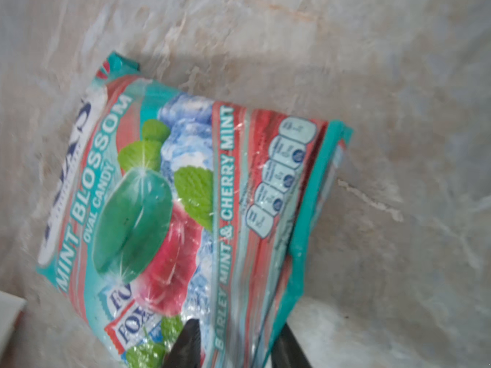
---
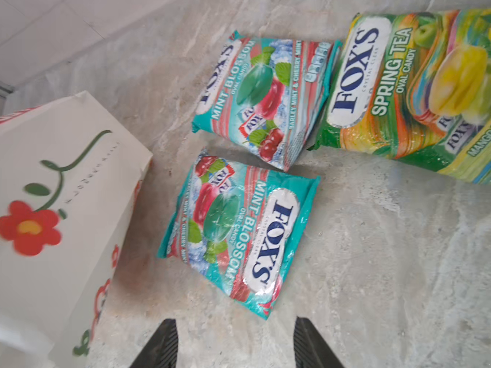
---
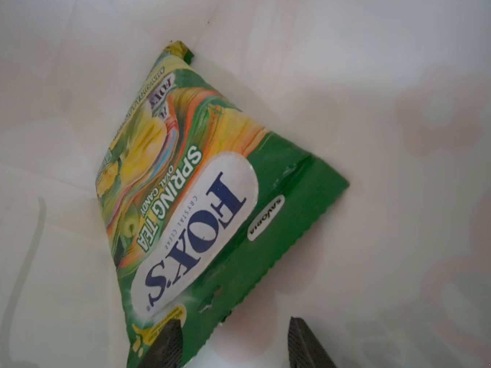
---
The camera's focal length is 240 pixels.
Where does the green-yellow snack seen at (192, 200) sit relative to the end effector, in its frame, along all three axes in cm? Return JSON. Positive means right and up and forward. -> {"right_cm": -2.0, "up_cm": 2.8, "forward_cm": 4.9}
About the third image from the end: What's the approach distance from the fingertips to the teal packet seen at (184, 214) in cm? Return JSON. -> {"answer_cm": 2.7}
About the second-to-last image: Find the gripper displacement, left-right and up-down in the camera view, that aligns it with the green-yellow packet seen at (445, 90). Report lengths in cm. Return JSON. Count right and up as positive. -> {"right_cm": 16.5, "up_cm": 6.9}
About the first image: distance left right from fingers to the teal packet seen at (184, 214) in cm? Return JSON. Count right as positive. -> {"right_cm": -1.9}
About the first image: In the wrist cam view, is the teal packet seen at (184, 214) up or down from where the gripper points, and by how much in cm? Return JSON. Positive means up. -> {"up_cm": 3.3}
